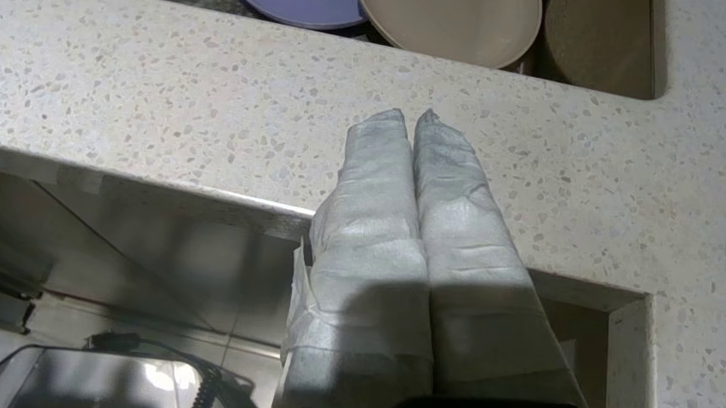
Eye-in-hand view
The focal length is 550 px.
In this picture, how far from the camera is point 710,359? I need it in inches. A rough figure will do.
9 in

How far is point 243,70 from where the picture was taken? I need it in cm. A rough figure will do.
26 cm

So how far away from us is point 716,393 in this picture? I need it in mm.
220 mm

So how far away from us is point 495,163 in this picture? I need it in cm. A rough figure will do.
25 cm

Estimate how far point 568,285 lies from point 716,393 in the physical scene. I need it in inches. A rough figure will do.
3 in

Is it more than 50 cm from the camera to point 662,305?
Nope

